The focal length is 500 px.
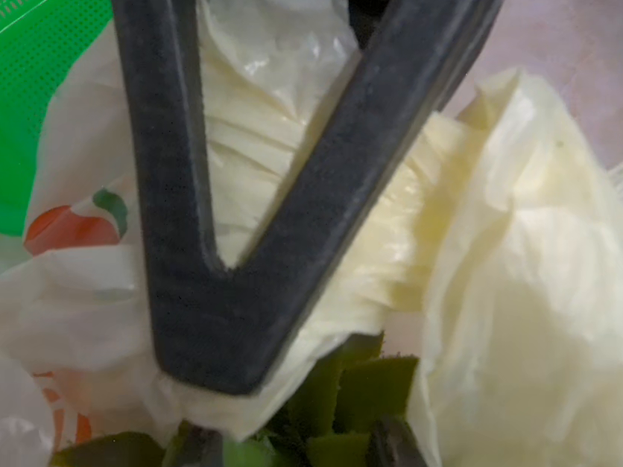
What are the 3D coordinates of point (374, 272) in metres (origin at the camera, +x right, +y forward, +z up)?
(0.010, 0.083, -0.005)

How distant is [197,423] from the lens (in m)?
0.09

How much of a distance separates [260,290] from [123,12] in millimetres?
42

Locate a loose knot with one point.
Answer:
[404,203]

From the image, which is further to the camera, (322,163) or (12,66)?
(12,66)

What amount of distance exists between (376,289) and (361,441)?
0.04m

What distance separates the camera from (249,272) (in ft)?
0.23

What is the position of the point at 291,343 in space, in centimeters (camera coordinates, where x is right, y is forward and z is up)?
(-0.3, 7.5, -1.4)

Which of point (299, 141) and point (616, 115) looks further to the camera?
point (616, 115)

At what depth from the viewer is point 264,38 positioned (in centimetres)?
7.5

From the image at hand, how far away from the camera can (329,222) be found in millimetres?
67

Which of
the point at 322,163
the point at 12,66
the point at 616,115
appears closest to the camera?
the point at 322,163

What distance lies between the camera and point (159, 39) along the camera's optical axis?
0.219ft

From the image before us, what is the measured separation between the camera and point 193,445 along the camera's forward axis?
0.09 m

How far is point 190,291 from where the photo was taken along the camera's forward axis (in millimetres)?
72

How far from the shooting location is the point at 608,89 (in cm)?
38.9

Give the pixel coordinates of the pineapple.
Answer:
[365,386]
